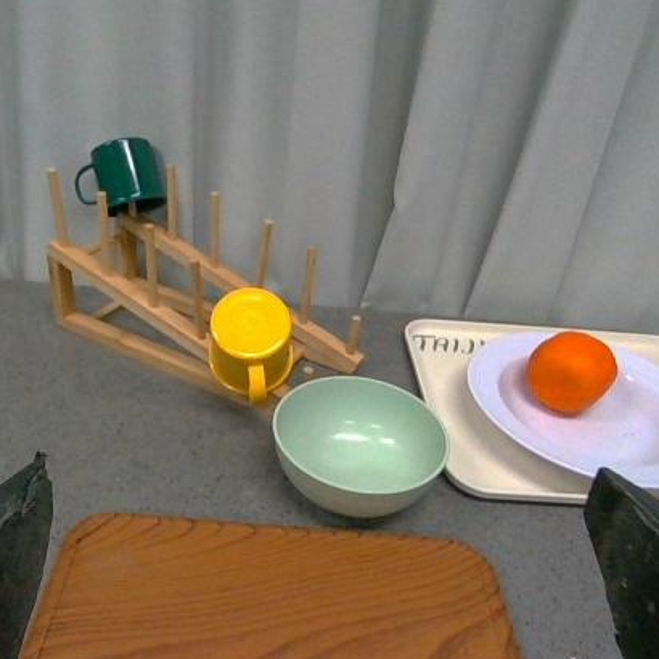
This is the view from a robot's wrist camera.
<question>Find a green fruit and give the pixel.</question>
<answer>green fruit not visible</answer>
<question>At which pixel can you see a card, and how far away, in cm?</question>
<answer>not in view</answer>
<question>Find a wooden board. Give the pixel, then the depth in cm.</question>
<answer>(272, 642), 38.9 cm</answer>
